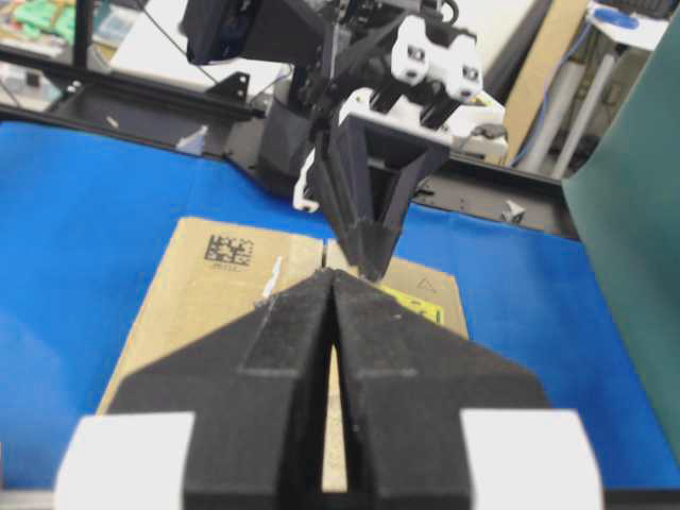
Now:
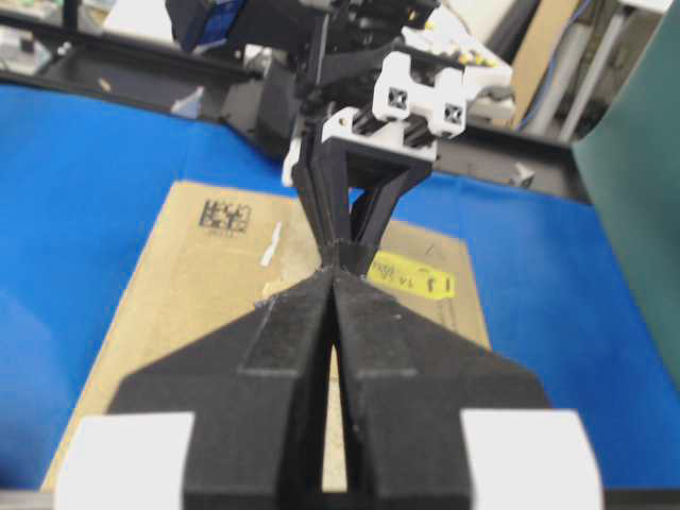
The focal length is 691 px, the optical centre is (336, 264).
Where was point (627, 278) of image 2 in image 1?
[613, 312]
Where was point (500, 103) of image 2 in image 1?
[494, 140]
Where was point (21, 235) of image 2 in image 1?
[33, 266]
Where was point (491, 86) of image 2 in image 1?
[484, 124]
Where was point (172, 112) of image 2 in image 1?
[177, 148]
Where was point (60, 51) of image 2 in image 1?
[69, 89]
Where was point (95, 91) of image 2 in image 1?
[102, 128]
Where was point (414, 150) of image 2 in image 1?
moved
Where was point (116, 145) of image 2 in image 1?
[123, 180]
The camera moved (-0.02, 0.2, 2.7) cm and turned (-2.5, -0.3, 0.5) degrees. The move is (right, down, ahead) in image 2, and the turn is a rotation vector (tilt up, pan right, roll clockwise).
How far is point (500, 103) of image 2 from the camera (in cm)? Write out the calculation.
Same point in image 1: (494, 140)
Lens distortion: small
With the camera's turn undone = (494, 140) rotated by (2.5, 0.3, -0.5) degrees = (498, 107)
Shift in y = 107 - 103 = 4 px, too small to triangulate
Depth by eye: about 115.7 cm
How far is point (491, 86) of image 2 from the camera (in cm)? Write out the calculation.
Same point in image 1: (484, 124)
Lens distortion: small
With the camera's turn undone = (484, 124) rotated by (2.5, 0.3, -0.5) degrees = (488, 91)
Shift in y = 91 - 86 = 5 px, too small to triangulate
Depth by eye: about 116.8 cm
